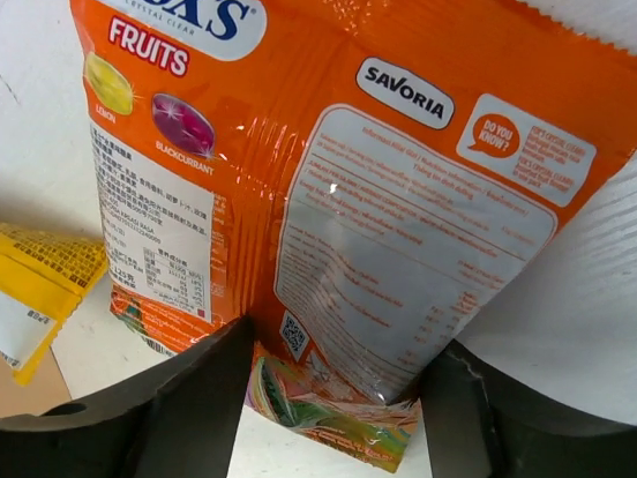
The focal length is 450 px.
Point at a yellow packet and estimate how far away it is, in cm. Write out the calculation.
Pixel: (38, 273)
Edges: (16, 380), (47, 232)
Span in the image = sqrt((47 - 16)^2 + (380 - 232)^2) = 151 px
Actual span: about 6.0 cm
Distance = focal length * actual span / span in the image = 450 * 6.0 / 151 = 17.9 cm
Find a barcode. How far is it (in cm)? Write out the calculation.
Pixel: (292, 331)
Edges: (284, 317), (303, 350)
Span in the image = sqrt((303 - 284)^2 + (350 - 317)^2) = 38 px
Actual span: about 1.1 cm
Distance = focal length * actual span / span in the image = 450 * 1.1 / 38 = 13.0 cm
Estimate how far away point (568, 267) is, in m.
0.125
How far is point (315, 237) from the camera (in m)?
0.108
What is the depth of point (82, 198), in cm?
18.6
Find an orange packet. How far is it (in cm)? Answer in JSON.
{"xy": [338, 170], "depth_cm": 9.7}
